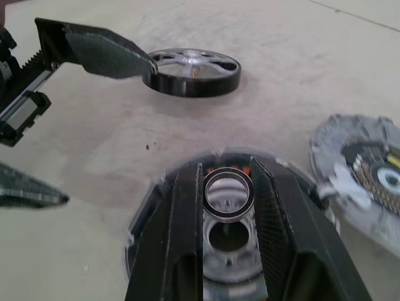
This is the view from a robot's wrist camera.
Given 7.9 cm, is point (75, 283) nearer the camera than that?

no

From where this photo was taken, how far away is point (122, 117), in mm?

Relative to the camera, point (122, 117) sits at a depth of 224 mm.

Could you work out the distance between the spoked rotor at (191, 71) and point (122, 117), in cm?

The direct distance between the spoked rotor at (191, 71) and point (122, 117) works out to 7.0 cm.

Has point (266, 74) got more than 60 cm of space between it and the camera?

no

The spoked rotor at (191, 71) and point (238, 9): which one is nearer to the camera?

Of the spoked rotor at (191, 71) and point (238, 9), the shallower in depth is the spoked rotor at (191, 71).

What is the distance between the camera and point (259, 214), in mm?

The distance from the camera to point (259, 214) is 84 mm.

